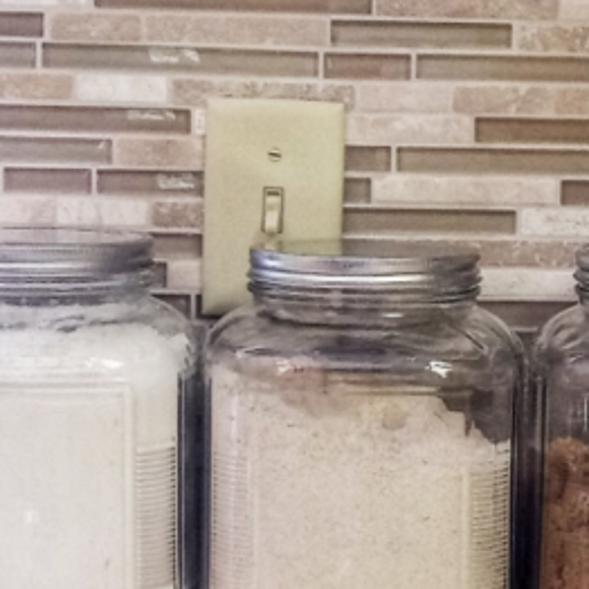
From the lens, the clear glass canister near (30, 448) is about 103 cm away.
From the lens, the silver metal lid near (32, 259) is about 104 cm away.
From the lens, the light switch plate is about 114 cm away.
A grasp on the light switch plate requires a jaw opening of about 8 cm.
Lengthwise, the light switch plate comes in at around 12 cm.
